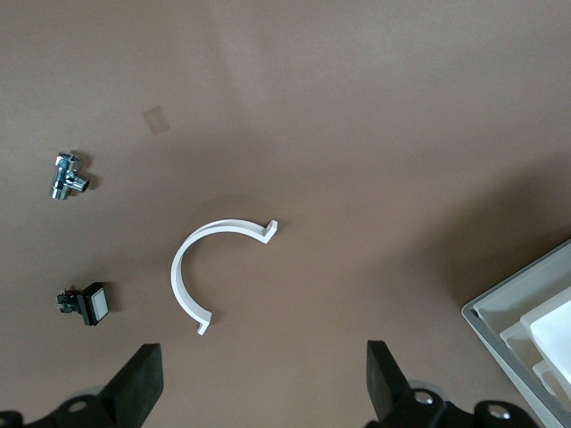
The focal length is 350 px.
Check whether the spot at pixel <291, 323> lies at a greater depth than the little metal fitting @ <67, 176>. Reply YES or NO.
YES.
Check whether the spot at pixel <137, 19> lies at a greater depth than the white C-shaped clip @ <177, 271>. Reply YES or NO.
NO.
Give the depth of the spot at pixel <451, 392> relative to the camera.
58.0 cm.
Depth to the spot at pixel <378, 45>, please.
Roughly 39.4 cm.
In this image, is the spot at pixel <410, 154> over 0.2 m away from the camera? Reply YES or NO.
YES.
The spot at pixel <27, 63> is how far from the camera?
38.3 cm.
